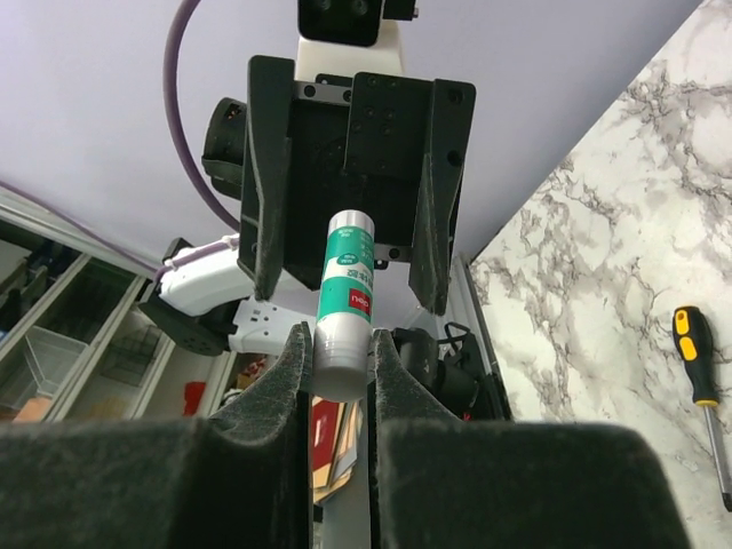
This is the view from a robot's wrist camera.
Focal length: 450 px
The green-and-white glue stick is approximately 1.8 cm in width.
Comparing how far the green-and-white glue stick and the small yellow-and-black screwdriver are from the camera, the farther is the small yellow-and-black screwdriver.
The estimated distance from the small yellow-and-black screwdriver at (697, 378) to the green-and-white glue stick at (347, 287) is 34.4 cm.
